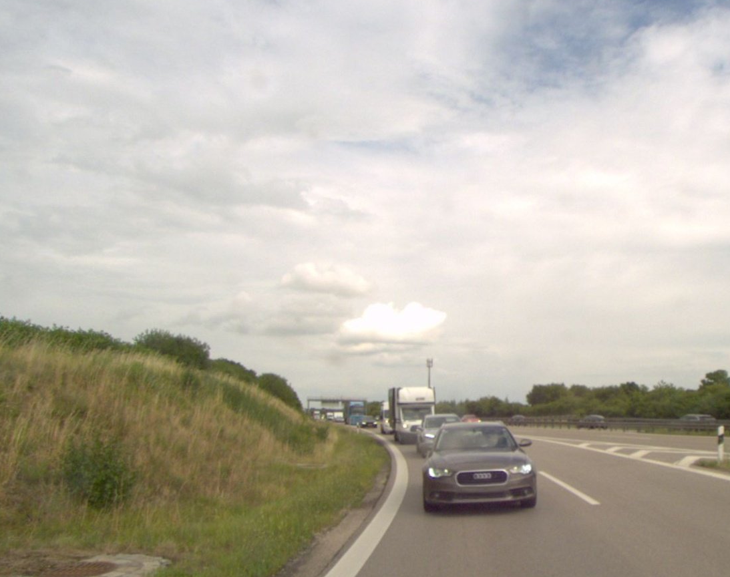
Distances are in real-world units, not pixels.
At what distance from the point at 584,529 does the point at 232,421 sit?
18972 mm

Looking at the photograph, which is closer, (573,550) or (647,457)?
(573,550)

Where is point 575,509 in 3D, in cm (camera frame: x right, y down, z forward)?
(362, 372, 951)

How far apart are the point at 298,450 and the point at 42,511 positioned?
18316mm

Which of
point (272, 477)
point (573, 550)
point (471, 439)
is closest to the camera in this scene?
point (573, 550)

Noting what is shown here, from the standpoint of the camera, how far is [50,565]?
763 centimetres

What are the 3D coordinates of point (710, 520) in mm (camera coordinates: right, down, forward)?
(5098, 3315, 7714)

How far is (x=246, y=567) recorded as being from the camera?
20.0 feet

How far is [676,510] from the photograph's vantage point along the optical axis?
8751 millimetres

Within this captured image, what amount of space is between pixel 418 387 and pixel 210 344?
154 feet

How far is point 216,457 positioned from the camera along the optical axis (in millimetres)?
17115

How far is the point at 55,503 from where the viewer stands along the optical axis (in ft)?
32.9

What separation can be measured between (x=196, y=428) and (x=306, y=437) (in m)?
12.7

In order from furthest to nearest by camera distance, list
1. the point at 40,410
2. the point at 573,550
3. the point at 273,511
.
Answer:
the point at 40,410, the point at 273,511, the point at 573,550

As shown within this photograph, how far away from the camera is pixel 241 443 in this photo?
2162 cm

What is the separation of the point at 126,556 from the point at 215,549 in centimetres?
113

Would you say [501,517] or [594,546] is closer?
[594,546]

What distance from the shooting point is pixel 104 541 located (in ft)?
28.8

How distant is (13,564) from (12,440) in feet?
13.4

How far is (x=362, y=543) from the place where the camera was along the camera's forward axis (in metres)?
7.90

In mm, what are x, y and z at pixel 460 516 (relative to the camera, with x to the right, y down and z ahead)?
(1582, 3736, 9526)

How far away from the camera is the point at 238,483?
1610 centimetres

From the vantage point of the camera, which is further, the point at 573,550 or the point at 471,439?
the point at 471,439
